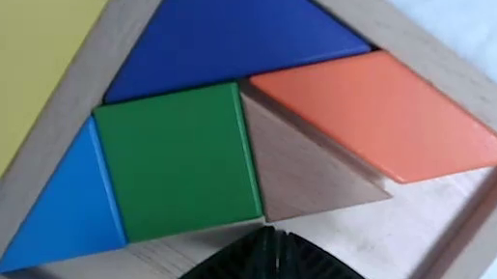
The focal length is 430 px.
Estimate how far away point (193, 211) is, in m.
0.113
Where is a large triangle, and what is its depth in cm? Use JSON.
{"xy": [228, 30], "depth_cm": 10.7}
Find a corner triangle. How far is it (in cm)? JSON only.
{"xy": [65, 213], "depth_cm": 11.1}
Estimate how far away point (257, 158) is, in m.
0.111
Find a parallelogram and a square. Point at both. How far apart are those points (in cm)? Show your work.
Parallelogram: at (381, 117), depth ≈ 11.3 cm
Square: at (174, 159), depth ≈ 11.1 cm
Gap across the image ≈ 5.4 cm
Depth gap = 11.3 - 11.1 = 0.2 cm
Total distance = √(gap across the image² + depth gap²) = √(5.4² + 0.2²) = 5.4 cm
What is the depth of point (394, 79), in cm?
11.2
